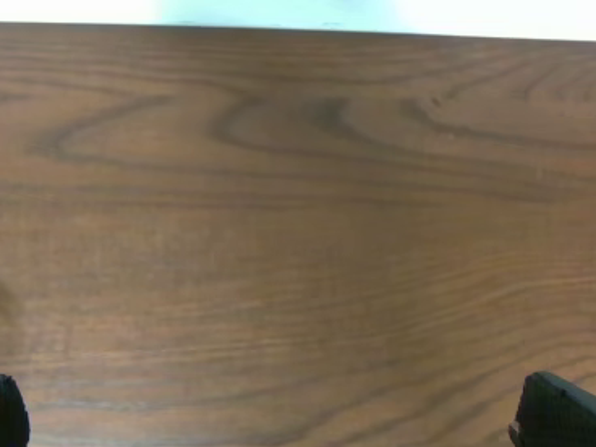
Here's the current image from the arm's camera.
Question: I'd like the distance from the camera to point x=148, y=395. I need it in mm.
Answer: It's about 369 mm away.

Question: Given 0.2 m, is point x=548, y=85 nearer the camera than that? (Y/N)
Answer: N

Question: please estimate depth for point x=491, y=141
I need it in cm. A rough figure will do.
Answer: I'd estimate 48 cm.

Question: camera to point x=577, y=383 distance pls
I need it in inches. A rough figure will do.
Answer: Point x=577, y=383 sits about 17 in away.

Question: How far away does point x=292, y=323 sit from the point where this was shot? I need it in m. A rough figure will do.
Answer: Roughly 0.40 m.

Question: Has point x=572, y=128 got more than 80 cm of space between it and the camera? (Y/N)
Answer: N

